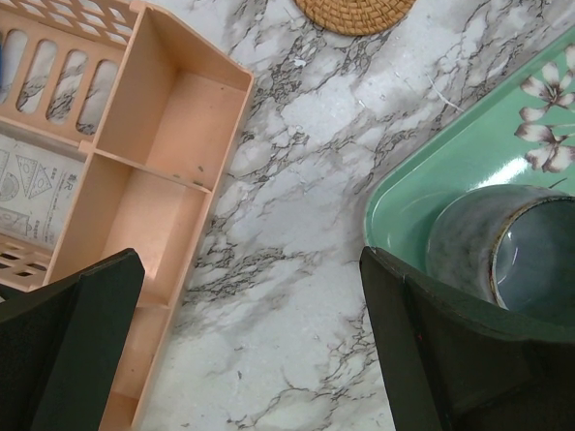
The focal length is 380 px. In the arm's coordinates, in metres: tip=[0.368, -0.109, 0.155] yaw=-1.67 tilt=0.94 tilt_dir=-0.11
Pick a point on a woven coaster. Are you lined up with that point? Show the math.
Woven coaster: pixel (349, 3)
Where the gripper would land if lowered straight down: (255, 246)
Gap right in the image ≈ 0.073 m
Gap up in the image ≈ 0.184 m
Image right, in the arm's axes = (cos(yaw), sin(yaw)) = (cos(-1.67), sin(-1.67)) = (-0.099, -0.995)
Image up, in the arm's axes = (-sin(yaw), cos(yaw)) = (0.995, -0.099)
Move = gap right * image right + gap up * image up = 0.073 * (-0.099, -0.995) + 0.184 * (0.995, -0.099) = (0.176, -0.091) m
Goal = tip + move = (0.368, -0.109) + (0.176, -0.091) = (0.544, -0.200) m
Length of the move = sqrt(0.176^2 + (-0.091)^2) = 0.198 m
Lined up (within 0.02 m)? 0.198 >= 0.02, so no
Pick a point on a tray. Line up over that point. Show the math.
Tray: pixel (492, 146)
Where the gripper would land if lowered straight down: (255, 246)
Gap right in the image ≈ 0.183 m
Gap up in the image ≈ 0.074 m
Image right, in the arm's axes = (cos(yaw), sin(yaw)) = (cos(-1.67), sin(-1.67)) = (-0.099, -0.995)
Image up, in the arm's axes = (-sin(yaw), cos(yaw)) = (0.995, -0.099)
Move = gap right * image right + gap up * image up = 0.183 * (-0.099, -0.995) + 0.074 * (0.995, -0.099) = (0.056, -0.189) m
Goal = tip + move = (0.368, -0.109) + (0.056, -0.189) = (0.424, -0.298) m
Length of the move = sqrt(0.056^2 + (-0.189)^2) = 0.197 m
Already lined up (within 0.02 m)? 0.197 >= 0.02, so no
